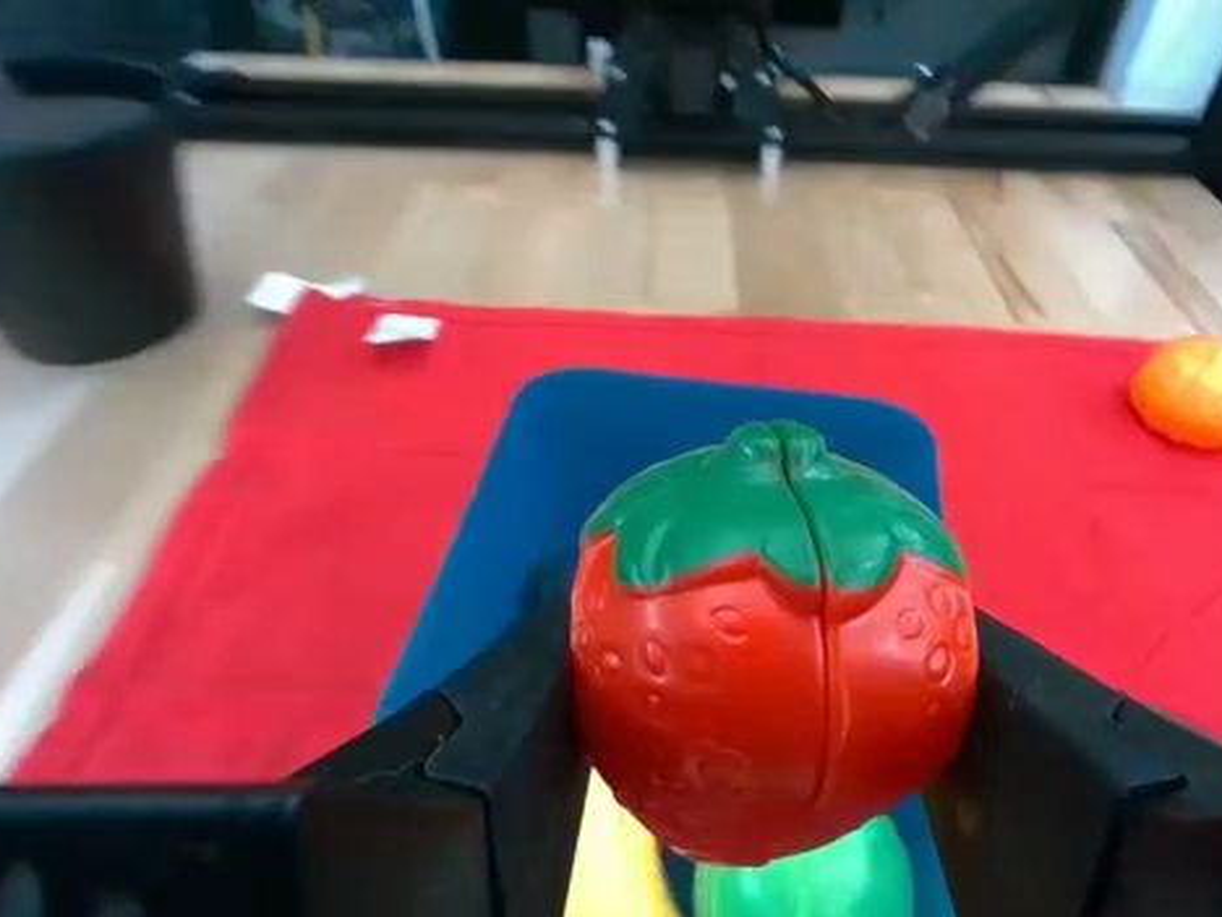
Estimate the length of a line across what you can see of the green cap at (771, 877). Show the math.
Real span: about 4.5 cm
Edge pixels: (695, 877), (909, 877)
Span in pixels = 909 - 695 = 214 px
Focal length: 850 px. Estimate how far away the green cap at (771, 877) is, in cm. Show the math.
Depth = focal length * real span / span in pixels = 850 * 4.5 / 214 = 17.9 cm
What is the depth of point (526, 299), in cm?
42.7
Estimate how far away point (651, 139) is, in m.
0.553
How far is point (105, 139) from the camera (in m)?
0.321
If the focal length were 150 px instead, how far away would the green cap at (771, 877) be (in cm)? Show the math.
Depth = focal length * real span / span in pixels = 150 * 4.5 / 214 = 3.2 cm
